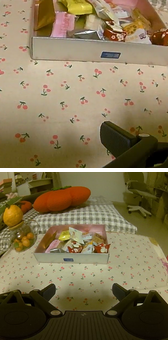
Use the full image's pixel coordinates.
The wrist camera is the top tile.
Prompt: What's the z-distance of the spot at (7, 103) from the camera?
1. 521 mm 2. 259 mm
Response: 2.

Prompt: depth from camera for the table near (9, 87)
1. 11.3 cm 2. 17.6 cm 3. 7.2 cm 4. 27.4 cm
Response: 4.

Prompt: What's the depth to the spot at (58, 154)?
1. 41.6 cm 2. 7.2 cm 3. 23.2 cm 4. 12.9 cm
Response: 3.

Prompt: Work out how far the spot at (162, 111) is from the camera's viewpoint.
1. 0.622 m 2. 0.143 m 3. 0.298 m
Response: 3.

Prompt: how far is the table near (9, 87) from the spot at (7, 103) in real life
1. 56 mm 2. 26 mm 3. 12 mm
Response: 2.

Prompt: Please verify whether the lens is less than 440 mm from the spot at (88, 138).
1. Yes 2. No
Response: 1.

